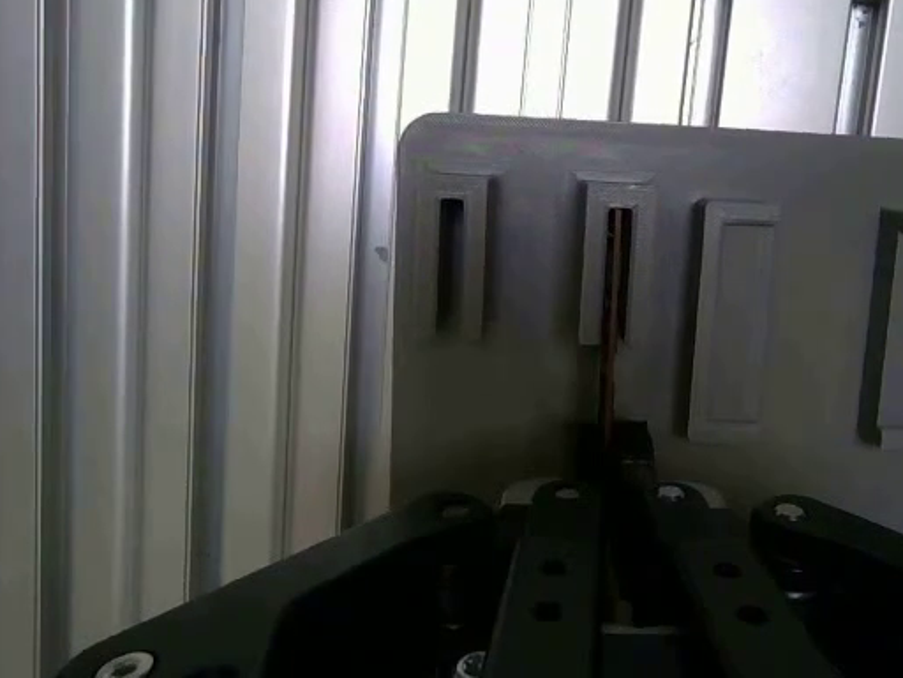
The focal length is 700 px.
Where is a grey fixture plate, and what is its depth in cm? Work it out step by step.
Pixel: (833, 288)
Edges: (746, 504), (769, 133)
Apparent span = √((769 - 746)² + (504 - 133)²) = 372 px
Real span ≈ 9.4 cm
Distance from the camera = focal length · real span / apparent span = 700 · 9.4 / 372 = 17.7 cm
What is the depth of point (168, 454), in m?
0.18
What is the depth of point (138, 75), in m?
0.17
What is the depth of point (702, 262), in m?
0.16
